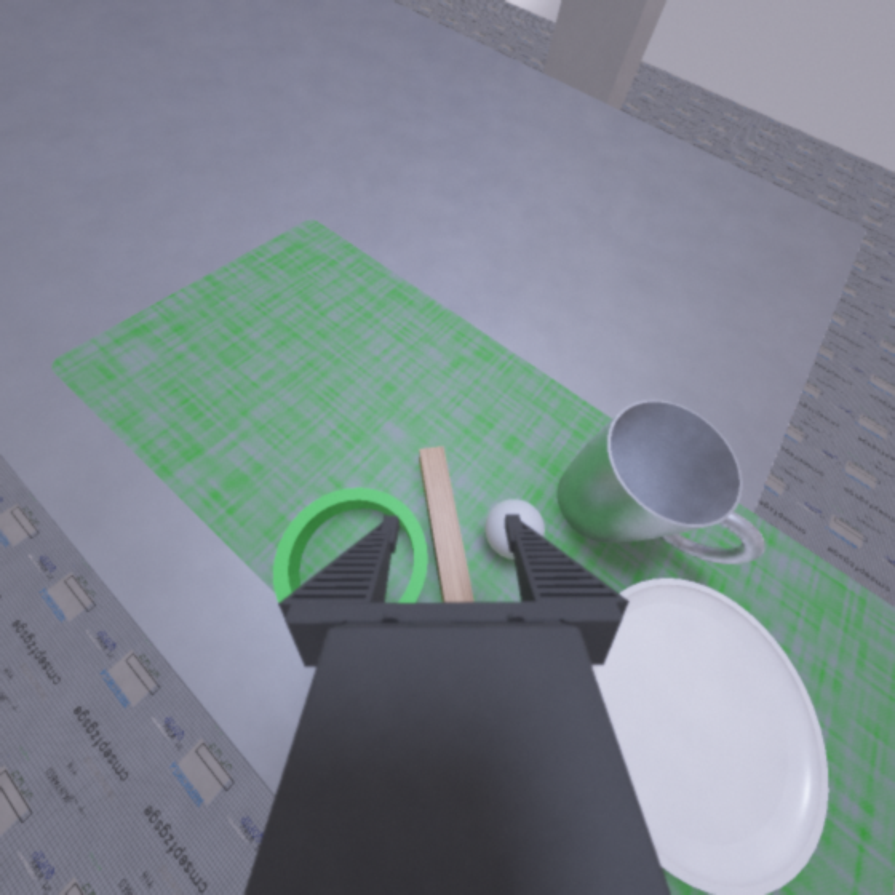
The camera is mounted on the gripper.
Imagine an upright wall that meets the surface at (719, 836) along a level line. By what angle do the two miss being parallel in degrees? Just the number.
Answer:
89
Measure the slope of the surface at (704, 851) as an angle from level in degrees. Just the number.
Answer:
21
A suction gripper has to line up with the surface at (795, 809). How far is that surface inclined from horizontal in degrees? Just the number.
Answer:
27
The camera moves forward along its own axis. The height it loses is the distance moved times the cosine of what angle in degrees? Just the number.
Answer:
25
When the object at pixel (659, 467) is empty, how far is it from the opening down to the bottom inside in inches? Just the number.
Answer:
3.3
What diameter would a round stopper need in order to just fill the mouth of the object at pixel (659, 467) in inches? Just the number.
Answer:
2.9
